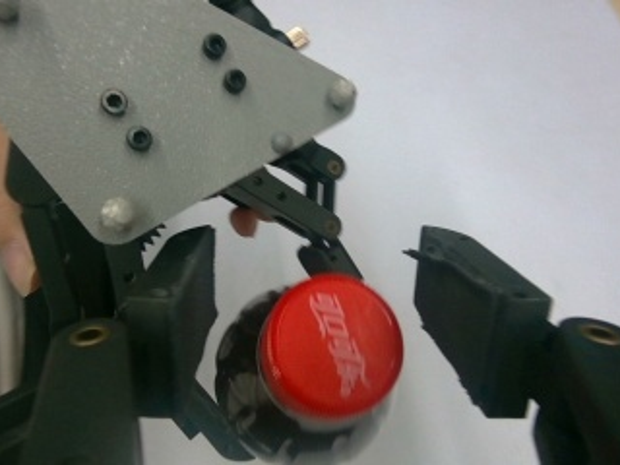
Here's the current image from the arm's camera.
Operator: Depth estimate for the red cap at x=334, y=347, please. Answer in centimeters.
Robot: 8.0 centimeters
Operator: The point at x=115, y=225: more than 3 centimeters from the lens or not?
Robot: yes
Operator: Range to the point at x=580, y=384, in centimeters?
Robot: 7.4 centimeters
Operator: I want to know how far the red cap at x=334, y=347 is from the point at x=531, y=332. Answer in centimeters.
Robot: 4.3 centimeters
